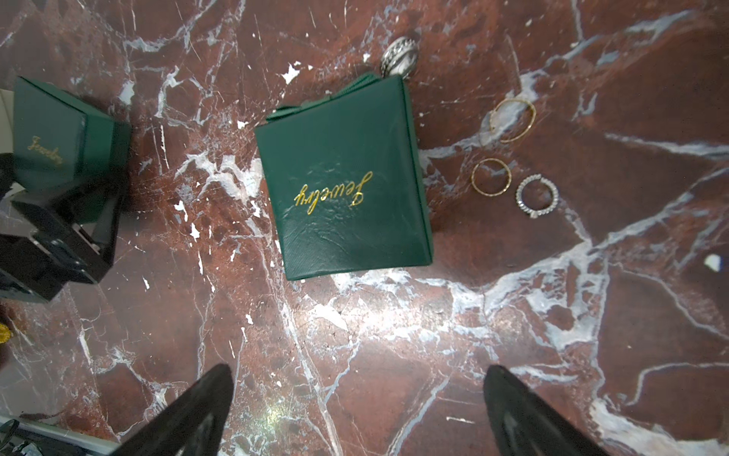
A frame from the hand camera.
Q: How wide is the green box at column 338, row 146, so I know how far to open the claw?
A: Roughly 8.2 centimeters.
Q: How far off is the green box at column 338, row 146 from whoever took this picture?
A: Roughly 12.9 centimeters.
